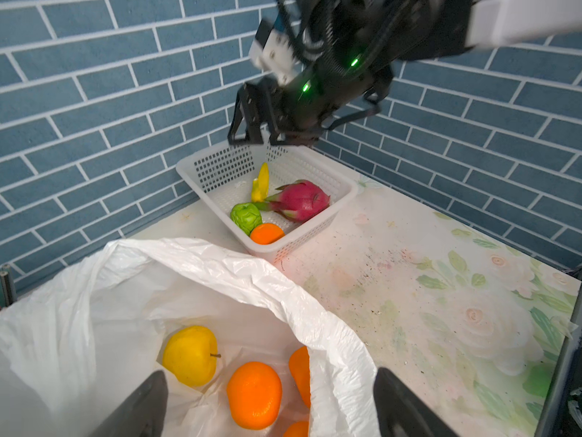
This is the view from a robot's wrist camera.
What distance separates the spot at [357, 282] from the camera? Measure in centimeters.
Around 48.0 centimeters.
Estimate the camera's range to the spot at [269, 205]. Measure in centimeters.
Roughly 56.1 centimeters from the viewpoint.
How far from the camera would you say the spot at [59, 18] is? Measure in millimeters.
I'd estimate 352 millimeters.
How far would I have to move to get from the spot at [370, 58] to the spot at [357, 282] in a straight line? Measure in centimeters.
They're about 36.5 centimeters apart.
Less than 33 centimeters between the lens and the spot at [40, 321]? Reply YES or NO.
YES
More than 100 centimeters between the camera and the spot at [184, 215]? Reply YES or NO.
NO
